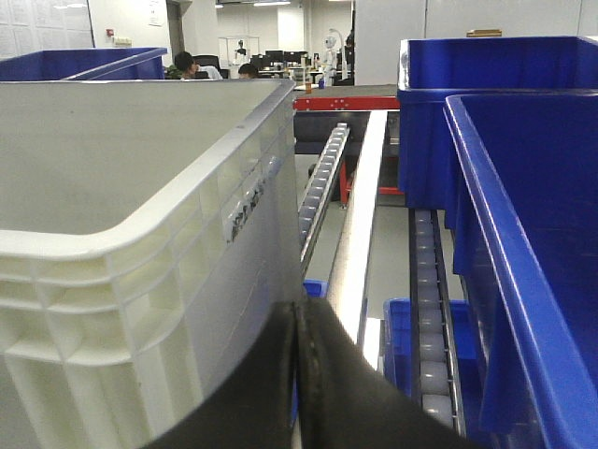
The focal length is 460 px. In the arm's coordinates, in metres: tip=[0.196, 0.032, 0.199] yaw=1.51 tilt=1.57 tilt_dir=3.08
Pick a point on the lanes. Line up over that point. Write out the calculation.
Lanes: pixel (430, 308)
Where the gripper would land: (299, 431)
Offset right in the picture ≈ 0.137 m
Offset up in the picture ≈ 0.303 m
Picture right, in the arm's axes = (cos(yaw), sin(yaw)) = (cos(1.51), sin(1.51)) = (0.061, 0.998)
Picture up, in the arm's axes = (-sin(yaw), cos(yaw)) = (-0.998, 0.061)
Move = offset right * picture right + offset up * picture up = 0.137 * (0.061, 0.998) + 0.303 * (-0.998, 0.061) = (-0.294, 0.155) m
New position = tip + move = (0.196, 0.032) + (-0.294, 0.155) = (-0.098, 0.187) m
Length of the move = sqrt((-0.294)^2 + 0.155^2) = 0.332 m
Lined up before moving (within 0.02 m)? 0.332 >= 0.02, so no
